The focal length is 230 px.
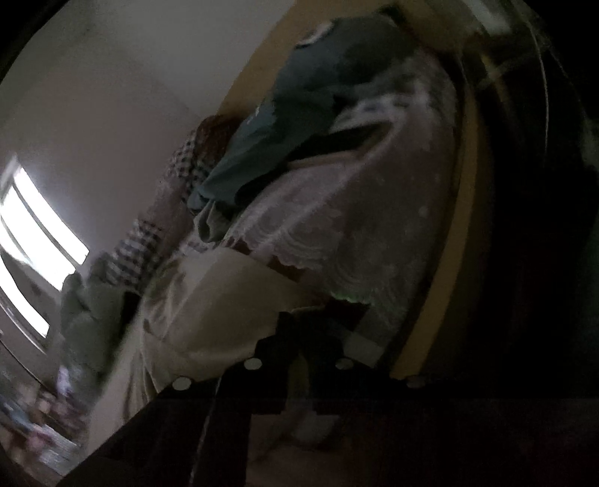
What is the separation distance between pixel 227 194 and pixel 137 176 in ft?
4.469

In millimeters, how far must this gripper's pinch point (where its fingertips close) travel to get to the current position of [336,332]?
26

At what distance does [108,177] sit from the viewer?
1044mm

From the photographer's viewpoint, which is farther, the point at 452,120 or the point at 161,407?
the point at 452,120

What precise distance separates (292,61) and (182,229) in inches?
31.83

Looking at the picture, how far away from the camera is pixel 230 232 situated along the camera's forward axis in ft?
0.833

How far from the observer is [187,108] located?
125.8cm

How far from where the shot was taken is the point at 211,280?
0.545 ft

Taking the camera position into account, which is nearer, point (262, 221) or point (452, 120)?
point (262, 221)

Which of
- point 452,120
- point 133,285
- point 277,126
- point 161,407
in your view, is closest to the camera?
point 161,407

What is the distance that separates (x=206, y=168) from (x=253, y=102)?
389mm

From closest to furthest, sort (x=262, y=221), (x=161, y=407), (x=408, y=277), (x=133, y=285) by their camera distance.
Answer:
(x=161, y=407), (x=408, y=277), (x=262, y=221), (x=133, y=285)

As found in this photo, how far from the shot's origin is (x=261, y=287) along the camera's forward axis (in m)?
0.146

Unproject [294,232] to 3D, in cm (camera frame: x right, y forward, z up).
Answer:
(0.0, 15.8, 1.9)

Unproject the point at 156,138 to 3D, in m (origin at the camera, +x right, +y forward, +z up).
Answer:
(-0.926, 1.185, 0.813)

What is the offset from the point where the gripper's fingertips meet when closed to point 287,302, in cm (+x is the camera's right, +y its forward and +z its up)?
(-0.4, 0.8, 0.9)

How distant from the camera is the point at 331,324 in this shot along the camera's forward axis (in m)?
0.134

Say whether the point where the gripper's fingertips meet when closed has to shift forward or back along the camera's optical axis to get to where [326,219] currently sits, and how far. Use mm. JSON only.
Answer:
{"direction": "forward", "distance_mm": 26}

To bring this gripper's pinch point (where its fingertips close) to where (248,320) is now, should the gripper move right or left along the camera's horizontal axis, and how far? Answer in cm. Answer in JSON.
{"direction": "left", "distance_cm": 2.9}

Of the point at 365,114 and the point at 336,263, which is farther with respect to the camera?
the point at 365,114

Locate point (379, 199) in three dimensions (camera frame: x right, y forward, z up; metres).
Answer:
(0.062, 0.159, 0.045)

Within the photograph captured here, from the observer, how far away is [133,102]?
40.51 inches

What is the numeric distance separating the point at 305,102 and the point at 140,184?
1.324 metres

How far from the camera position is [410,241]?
150mm

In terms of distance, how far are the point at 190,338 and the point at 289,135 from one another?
0.316 metres

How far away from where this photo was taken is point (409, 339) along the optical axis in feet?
0.434

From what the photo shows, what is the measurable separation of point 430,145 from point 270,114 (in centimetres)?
28.9
